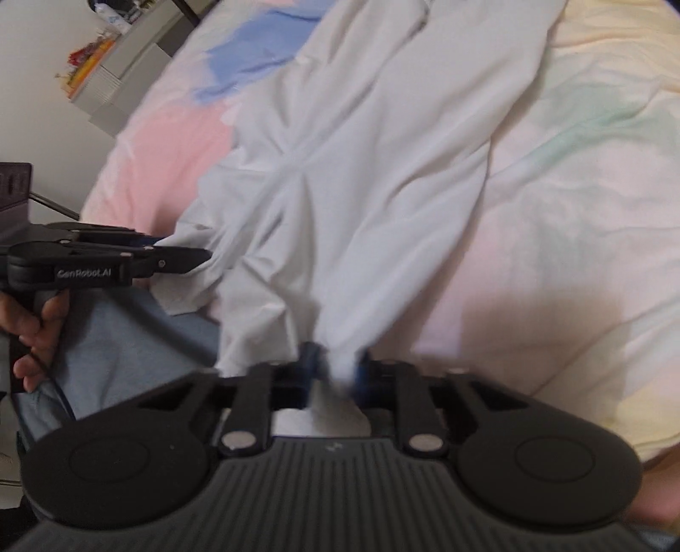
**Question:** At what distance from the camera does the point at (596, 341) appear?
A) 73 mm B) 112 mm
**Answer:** B

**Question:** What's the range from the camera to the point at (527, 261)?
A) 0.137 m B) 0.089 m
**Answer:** A

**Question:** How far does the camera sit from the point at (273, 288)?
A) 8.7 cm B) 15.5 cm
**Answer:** B

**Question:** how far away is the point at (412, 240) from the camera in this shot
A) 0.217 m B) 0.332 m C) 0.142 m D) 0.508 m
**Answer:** C

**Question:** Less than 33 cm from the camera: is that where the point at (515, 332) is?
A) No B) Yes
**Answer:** B

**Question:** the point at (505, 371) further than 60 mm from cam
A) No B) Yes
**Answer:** B

